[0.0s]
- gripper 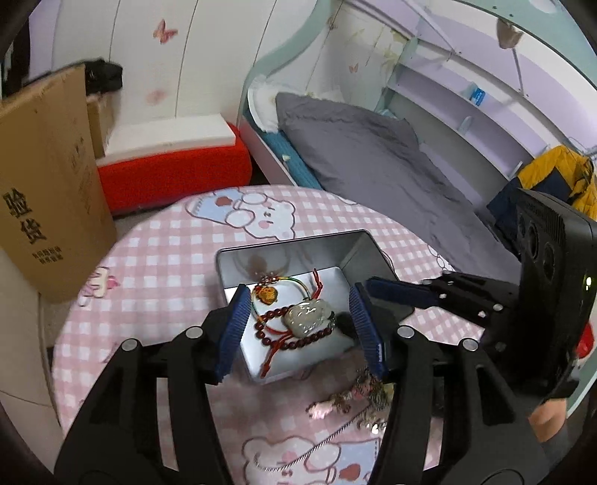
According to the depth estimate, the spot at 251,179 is 1296 mm from the camera.
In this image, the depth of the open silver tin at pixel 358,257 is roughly 229 mm.
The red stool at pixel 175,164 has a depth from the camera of 882 mm.
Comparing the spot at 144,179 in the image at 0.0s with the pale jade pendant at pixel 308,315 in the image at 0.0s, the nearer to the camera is the pale jade pendant at pixel 308,315 in the image at 0.0s.
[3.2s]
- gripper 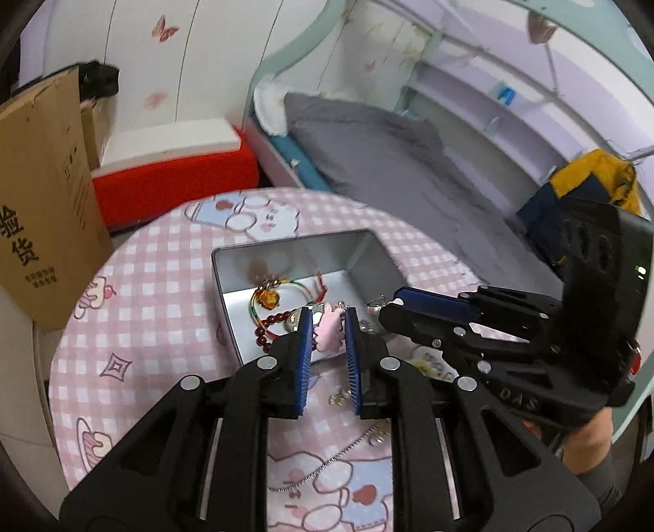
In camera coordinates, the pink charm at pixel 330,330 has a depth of 121 mm.
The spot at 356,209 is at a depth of 359 mm.
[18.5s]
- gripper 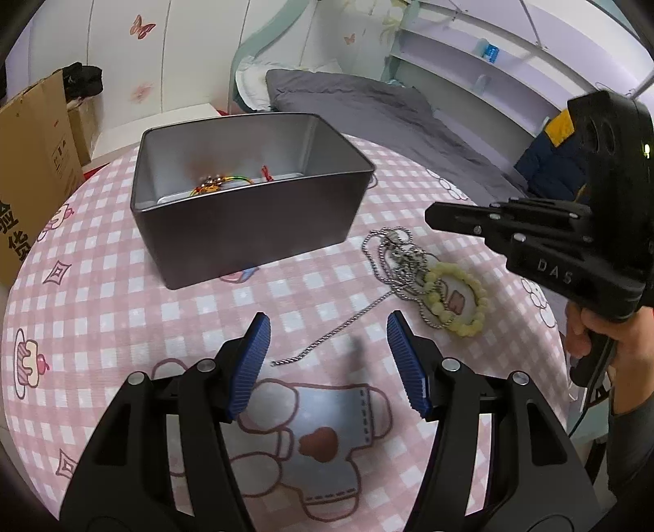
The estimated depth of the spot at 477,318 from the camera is 177 mm.
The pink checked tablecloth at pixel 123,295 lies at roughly 122 mm from the camera.
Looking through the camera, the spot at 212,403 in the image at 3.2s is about 63 mm away.
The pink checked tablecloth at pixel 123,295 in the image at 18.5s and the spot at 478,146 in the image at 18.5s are 1723 mm apart.
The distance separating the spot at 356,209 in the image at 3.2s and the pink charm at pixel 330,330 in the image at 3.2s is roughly 261 mm.
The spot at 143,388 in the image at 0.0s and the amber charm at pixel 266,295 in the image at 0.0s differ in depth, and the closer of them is the spot at 143,388 in the image at 0.0s.
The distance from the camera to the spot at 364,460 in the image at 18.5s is 100 mm.
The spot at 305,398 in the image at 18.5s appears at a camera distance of 118 mm.
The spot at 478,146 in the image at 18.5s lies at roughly 1285 mm from the camera.
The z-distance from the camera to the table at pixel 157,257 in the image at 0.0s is 198 mm.
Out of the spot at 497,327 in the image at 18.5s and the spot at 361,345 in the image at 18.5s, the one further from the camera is the spot at 497,327 in the image at 18.5s.
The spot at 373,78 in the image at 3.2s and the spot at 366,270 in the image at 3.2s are 1637 mm apart.
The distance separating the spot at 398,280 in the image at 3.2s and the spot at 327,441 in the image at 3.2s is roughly 147 mm.
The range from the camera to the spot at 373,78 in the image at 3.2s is 1367 mm.
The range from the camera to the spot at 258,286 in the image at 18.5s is 156 mm.
